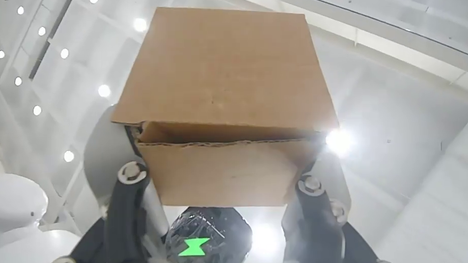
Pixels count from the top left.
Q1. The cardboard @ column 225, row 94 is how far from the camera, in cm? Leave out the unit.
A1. 9.6

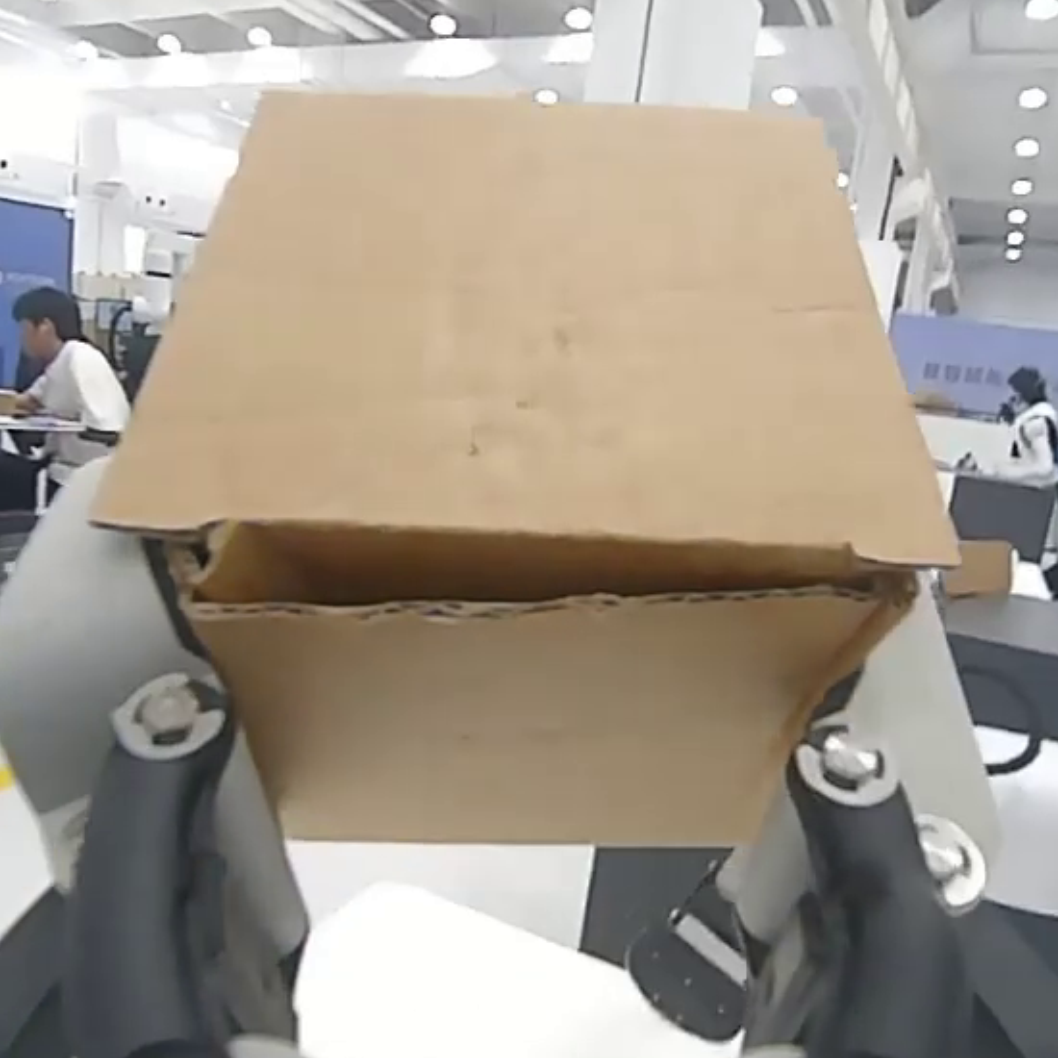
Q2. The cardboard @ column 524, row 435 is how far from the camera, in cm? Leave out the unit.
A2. 9.4

